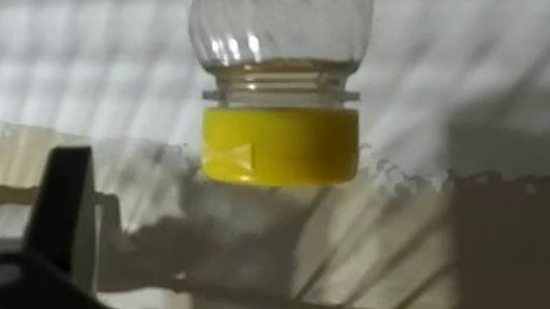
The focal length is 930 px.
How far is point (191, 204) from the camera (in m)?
0.564
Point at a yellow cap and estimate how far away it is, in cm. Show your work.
Position in the image: (284, 146)
Edge pixels: (204, 146), (357, 146)
Size in the image = 357 − 204 = 153 px
Physical size ≈ 3.3 cm
Depth = focal length × physical size / size in the image = 930 × 3.3 / 153 = 20.1 cm
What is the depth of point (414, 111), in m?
0.486
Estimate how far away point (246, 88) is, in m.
0.203
